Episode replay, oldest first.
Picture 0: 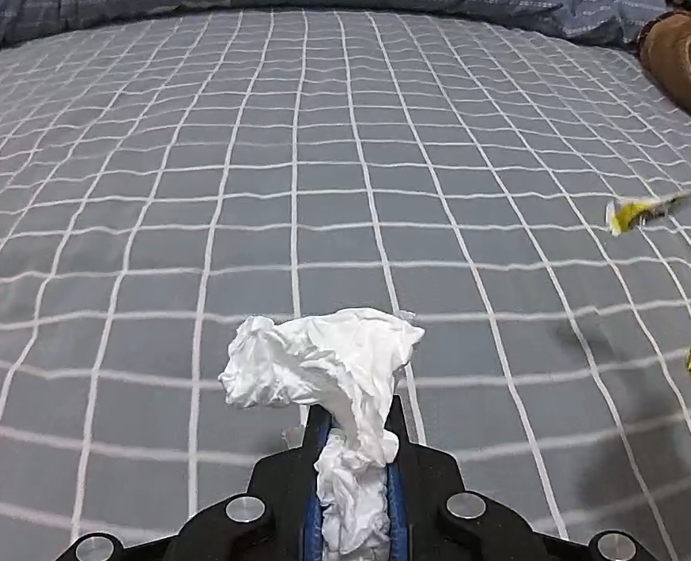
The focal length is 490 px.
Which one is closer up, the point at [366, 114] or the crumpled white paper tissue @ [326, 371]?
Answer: The crumpled white paper tissue @ [326, 371]
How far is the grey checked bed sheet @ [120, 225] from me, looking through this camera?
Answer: 0.287 metres
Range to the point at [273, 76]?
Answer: 0.487 metres
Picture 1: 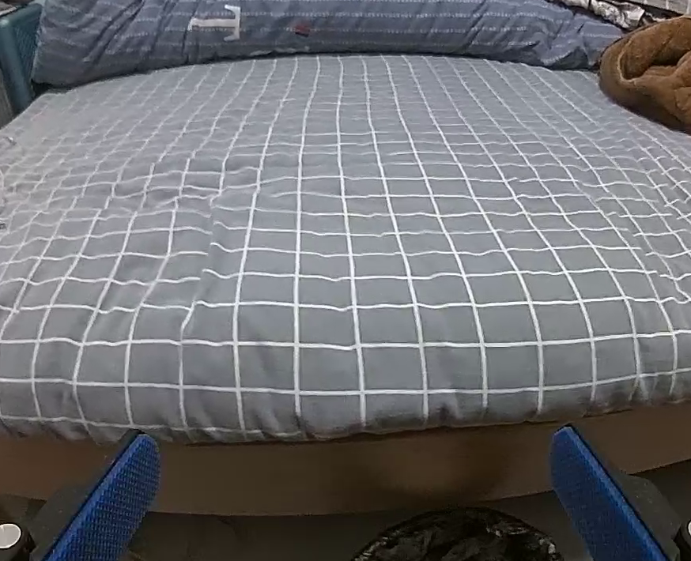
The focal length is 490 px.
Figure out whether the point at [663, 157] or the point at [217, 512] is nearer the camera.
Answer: The point at [217, 512]
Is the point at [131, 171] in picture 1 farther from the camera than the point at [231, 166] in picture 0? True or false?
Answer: True
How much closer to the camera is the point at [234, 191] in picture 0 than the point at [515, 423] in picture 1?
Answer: 0.061 metres
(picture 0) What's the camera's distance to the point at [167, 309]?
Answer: 0.240 metres
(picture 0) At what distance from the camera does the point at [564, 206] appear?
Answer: 0.327 metres
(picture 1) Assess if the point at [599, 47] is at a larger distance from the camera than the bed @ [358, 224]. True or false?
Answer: True
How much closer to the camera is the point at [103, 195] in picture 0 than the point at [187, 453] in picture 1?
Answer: 0.108 metres
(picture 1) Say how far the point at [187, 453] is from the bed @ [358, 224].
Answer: 0.285 metres
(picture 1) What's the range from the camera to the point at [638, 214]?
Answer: 0.518 metres
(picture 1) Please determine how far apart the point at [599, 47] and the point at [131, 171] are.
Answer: 1.113 metres
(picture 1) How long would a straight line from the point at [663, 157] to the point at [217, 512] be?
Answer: 0.825 metres
